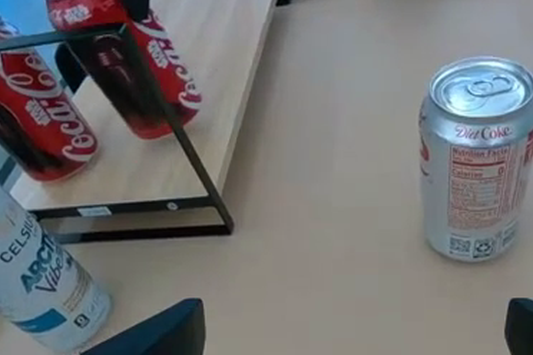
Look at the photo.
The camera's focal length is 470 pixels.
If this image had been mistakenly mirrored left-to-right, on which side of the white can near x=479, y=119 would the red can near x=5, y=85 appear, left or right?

right

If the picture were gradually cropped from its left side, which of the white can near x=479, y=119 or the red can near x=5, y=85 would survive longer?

the white can

